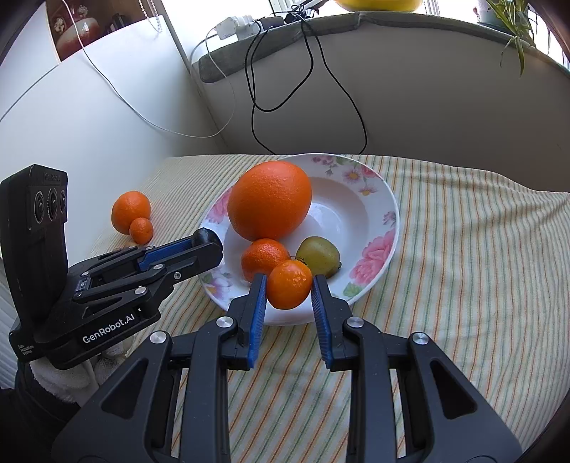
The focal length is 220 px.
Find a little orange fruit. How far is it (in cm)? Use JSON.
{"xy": [289, 284], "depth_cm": 10.7}
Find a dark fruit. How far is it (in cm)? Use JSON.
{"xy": [205, 235], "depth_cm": 15.3}
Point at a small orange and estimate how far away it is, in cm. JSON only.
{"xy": [264, 258], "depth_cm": 15.0}
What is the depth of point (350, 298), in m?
0.119
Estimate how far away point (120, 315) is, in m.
0.071
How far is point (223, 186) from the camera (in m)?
0.296
